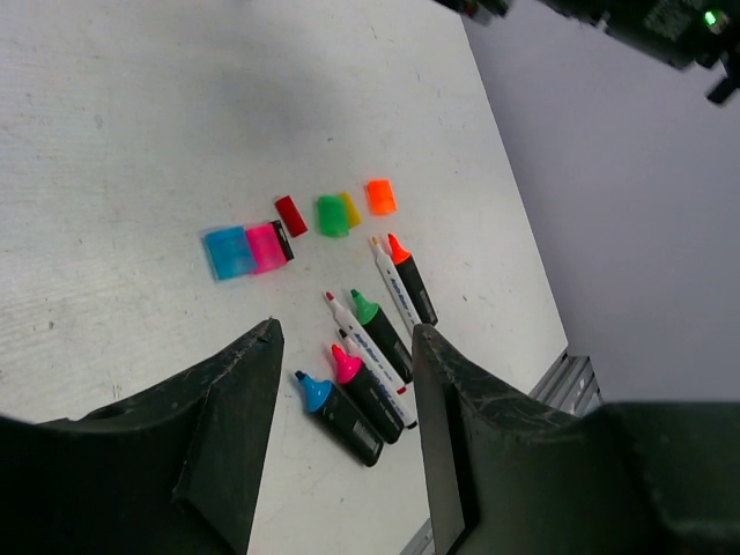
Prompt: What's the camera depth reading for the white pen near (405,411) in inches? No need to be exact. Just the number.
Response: 15

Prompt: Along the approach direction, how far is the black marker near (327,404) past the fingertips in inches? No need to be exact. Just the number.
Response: 2

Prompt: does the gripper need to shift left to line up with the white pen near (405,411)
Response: no

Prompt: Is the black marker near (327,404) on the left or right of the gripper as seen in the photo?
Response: left

